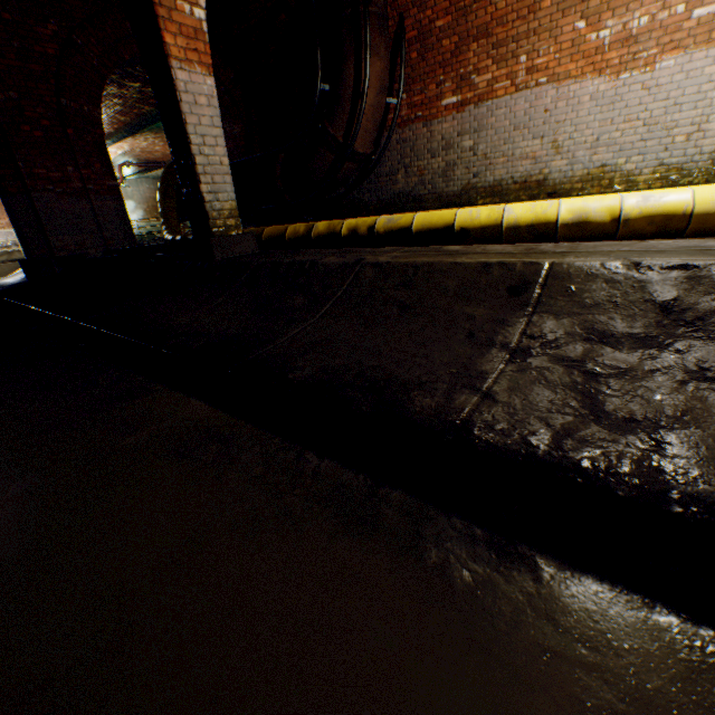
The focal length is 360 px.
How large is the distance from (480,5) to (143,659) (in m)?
8.19

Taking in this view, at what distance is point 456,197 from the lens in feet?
23.3

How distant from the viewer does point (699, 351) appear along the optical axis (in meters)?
1.30

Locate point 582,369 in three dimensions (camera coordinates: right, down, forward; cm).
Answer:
(87, 5, 138)

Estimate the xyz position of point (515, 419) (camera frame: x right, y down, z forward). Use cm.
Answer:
(53, 21, 120)

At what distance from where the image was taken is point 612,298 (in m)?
1.62

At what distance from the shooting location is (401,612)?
0.80m

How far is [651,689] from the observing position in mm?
635

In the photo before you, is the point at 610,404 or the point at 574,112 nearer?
the point at 610,404

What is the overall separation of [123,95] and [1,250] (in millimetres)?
9414

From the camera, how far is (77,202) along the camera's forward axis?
6.84m

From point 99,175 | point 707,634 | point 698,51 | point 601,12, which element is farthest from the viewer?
point 99,175

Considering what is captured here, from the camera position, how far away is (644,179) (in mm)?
5359

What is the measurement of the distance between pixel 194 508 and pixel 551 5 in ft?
25.2

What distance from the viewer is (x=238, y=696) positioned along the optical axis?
69 cm

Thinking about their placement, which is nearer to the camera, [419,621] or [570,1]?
[419,621]

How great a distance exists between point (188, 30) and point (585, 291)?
14.4 ft

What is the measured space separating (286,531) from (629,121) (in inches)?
280

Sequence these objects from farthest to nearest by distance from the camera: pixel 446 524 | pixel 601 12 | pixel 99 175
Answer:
pixel 99 175, pixel 601 12, pixel 446 524

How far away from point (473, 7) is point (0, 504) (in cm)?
810

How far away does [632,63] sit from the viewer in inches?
196

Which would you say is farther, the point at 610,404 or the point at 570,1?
the point at 570,1

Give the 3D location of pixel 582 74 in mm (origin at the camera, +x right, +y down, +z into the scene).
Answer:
(3362, -4230, 5340)
